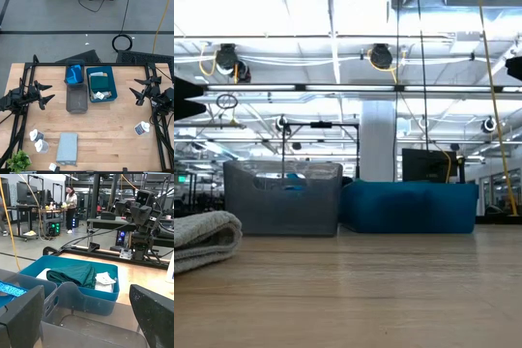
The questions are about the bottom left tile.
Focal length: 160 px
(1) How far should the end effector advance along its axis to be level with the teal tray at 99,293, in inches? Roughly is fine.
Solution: 8in
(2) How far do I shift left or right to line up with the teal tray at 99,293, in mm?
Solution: right by 50mm
